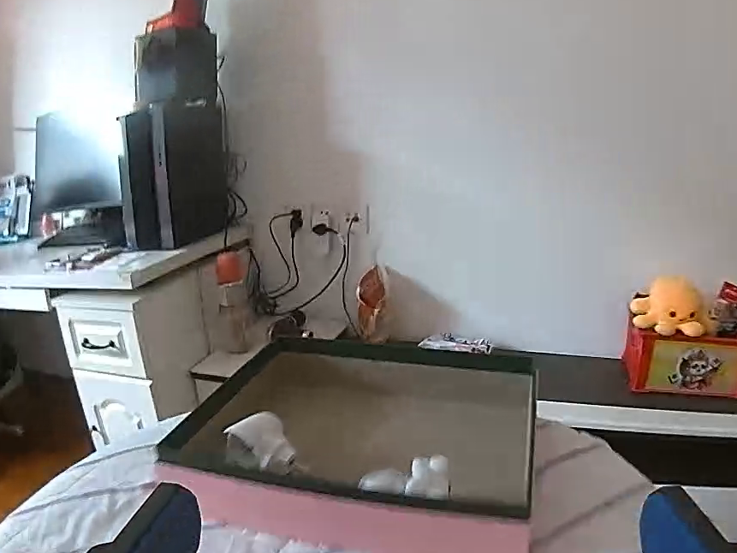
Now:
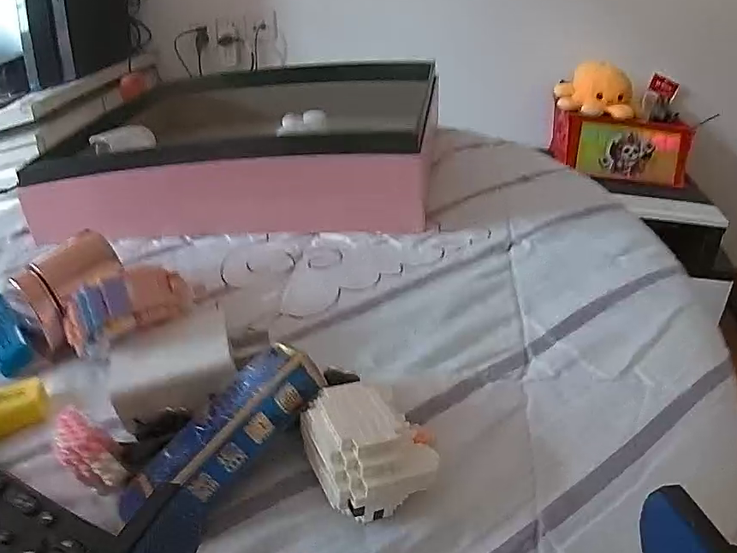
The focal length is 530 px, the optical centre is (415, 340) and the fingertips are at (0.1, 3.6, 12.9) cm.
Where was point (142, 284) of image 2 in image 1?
out of view
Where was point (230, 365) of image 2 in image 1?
out of view
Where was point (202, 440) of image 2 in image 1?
out of view
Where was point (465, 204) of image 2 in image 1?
[558, 536]
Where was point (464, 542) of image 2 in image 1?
out of view
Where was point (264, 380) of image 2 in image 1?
out of view
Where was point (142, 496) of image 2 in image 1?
out of view
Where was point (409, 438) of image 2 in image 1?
out of view
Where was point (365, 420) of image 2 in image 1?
out of view
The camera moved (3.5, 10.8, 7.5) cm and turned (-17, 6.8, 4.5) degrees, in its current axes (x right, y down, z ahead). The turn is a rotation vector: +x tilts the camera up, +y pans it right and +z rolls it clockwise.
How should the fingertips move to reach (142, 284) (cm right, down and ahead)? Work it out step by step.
In image 1: out of view, so can't triangulate
Depth ≈ 18.5 cm
Right of the camera ≈ -10.6 cm
Down from the camera ≈ -2.2 cm
Offset = (right, down, depth) - fingertips = (-10.6, -2.2, 18.5) - (0.1, 3.6, 12.9) = (-10.7, -5.8, 5.6) cm
Would the fingertips close on that exact spot? no
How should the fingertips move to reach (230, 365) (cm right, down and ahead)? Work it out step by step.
In image 1: out of view, so can't triangulate
Depth ≈ 17.9 cm
Right of the camera ≈ -6.5 cm
Down from the camera ≈ 0.9 cm
Offset = (right, down, depth) - fingertips = (-6.5, 0.9, 17.9) - (0.1, 3.6, 12.9) = (-6.6, -2.7, 5.0) cm
Would the fingertips close on that exact spot? no
